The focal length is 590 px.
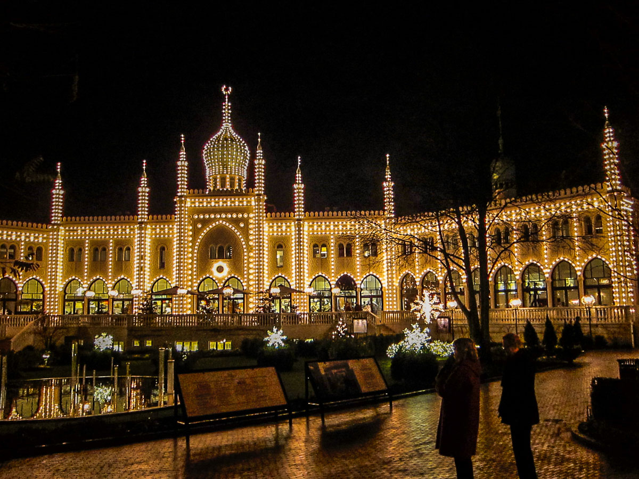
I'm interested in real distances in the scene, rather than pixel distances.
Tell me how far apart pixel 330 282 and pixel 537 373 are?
95.1ft

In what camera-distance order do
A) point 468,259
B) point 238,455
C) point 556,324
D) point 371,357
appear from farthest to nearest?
point 556,324, point 468,259, point 371,357, point 238,455

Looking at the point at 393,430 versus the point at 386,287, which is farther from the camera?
the point at 386,287

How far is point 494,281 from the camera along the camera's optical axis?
41.9 metres

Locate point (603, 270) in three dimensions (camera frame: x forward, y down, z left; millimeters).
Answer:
(36219, 1904, -17330)

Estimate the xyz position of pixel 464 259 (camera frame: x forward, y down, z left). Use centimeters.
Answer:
(2358, 79, -575)

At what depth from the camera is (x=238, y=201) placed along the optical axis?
47.3 m

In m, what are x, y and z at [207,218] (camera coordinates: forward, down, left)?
(47.41, -1.68, 8.97)

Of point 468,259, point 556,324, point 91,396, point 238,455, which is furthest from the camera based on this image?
point 556,324

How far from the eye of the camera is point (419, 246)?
76.7ft

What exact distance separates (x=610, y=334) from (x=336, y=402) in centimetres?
2090

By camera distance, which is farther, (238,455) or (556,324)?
(556,324)

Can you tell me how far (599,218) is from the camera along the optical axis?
36.0 meters

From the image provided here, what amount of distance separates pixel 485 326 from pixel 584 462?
13.3m

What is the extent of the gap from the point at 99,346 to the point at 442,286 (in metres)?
23.8

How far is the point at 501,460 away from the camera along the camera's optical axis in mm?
8625

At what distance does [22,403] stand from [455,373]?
13.3m

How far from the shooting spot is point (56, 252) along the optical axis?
1919 inches

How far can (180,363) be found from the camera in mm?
21562

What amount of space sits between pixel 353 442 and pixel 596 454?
373 cm

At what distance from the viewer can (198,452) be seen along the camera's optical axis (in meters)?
9.56

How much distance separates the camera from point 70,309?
1917 inches

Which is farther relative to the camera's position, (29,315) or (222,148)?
(222,148)
